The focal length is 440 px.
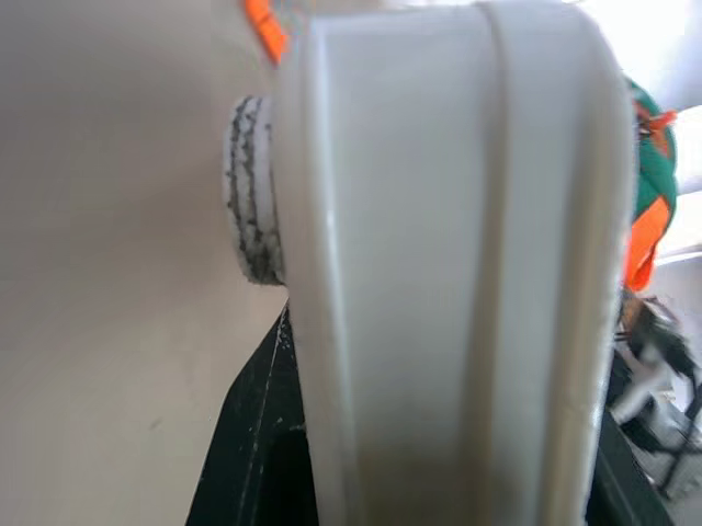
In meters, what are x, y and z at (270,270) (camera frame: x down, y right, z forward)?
(0.001, -0.011, 0.057)

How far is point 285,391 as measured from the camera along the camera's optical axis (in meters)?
0.062

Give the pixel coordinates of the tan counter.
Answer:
(109, 220)

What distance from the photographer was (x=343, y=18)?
51 millimetres

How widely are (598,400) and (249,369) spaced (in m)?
0.048

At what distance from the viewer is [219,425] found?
60mm

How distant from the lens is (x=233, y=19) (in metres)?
0.253

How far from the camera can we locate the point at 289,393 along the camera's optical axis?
0.061 meters

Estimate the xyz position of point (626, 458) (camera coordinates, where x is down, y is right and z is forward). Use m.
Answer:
(0.027, 0.038, 0.059)

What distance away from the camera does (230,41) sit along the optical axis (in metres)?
0.245

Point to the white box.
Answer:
(439,275)

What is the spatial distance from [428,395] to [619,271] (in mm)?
27

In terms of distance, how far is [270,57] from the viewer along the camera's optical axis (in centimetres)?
28.5

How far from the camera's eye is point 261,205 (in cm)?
5.5
